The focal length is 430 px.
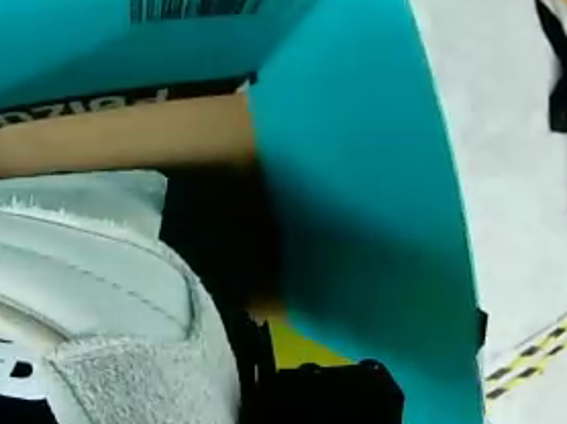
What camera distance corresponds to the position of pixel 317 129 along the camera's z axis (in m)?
0.158

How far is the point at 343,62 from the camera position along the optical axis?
129 millimetres

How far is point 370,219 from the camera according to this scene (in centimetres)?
13.9

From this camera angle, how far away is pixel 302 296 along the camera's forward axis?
21.2 cm

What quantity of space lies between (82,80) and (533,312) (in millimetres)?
1593

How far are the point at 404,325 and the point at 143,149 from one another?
0.158m

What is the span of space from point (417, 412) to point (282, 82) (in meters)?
0.139

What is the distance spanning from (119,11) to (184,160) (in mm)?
117

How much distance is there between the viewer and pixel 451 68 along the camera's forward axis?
126.2 cm

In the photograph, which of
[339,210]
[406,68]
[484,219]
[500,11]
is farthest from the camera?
[500,11]

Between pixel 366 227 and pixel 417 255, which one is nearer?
pixel 417 255

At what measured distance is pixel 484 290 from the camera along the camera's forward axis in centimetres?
126.2

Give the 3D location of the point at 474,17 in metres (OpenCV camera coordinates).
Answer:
(0.698, -0.663, 1.317)

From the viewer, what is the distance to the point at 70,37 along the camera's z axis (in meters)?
0.119

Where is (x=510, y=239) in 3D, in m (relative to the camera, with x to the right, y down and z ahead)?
(0.763, 0.107, 1.306)

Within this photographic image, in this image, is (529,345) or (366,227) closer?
(366,227)

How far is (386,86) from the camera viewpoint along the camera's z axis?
113 millimetres

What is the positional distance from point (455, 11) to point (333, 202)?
1440 mm

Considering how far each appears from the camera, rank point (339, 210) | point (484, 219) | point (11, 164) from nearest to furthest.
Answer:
point (339, 210), point (11, 164), point (484, 219)

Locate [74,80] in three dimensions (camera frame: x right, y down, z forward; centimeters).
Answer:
(-8.5, -5.3, 15.6)

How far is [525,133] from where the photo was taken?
1.356 meters

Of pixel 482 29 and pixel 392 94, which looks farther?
pixel 482 29

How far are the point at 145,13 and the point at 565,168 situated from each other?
174.7 centimetres
